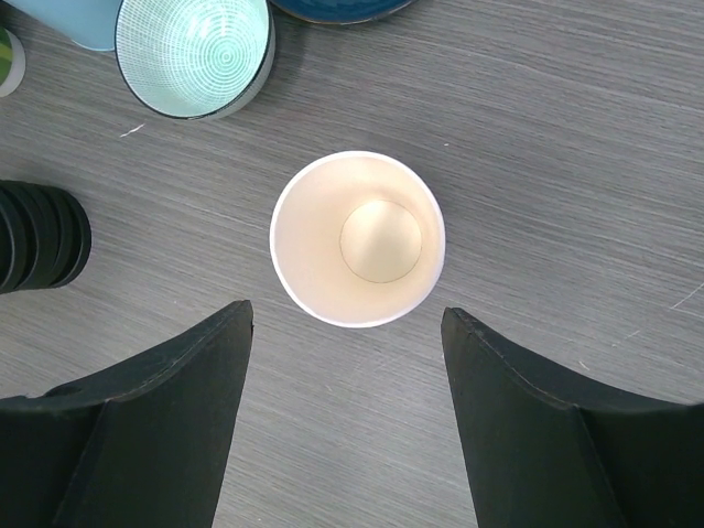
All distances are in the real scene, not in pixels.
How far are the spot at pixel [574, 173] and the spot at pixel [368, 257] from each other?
~0.154 meters.
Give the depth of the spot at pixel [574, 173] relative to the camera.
~0.295 meters.
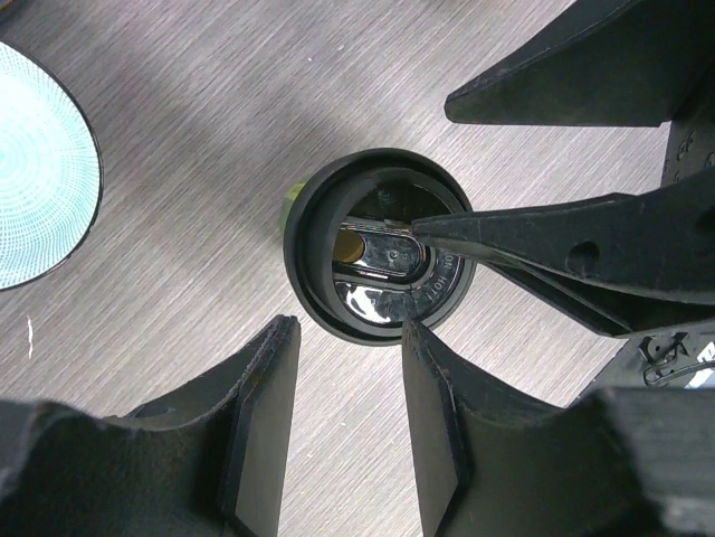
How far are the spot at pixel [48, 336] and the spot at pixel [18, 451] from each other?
~0.278 meters.
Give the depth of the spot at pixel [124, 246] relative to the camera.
~0.261 meters.
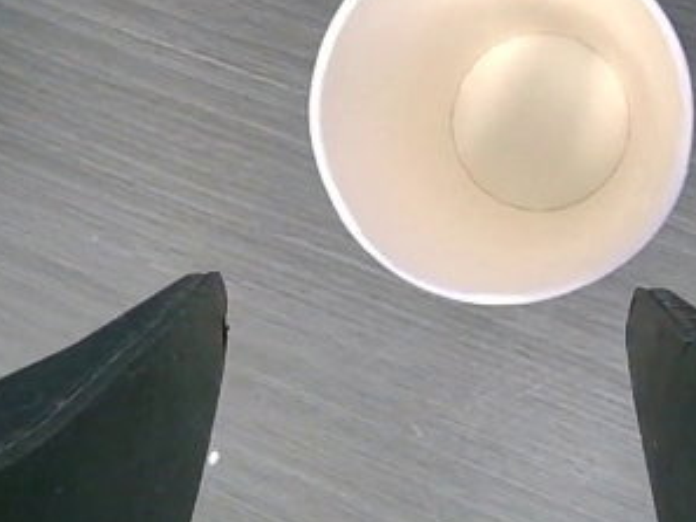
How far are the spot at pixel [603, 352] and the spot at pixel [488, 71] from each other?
~0.105 meters.
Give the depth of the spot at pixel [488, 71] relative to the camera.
~0.307 meters.
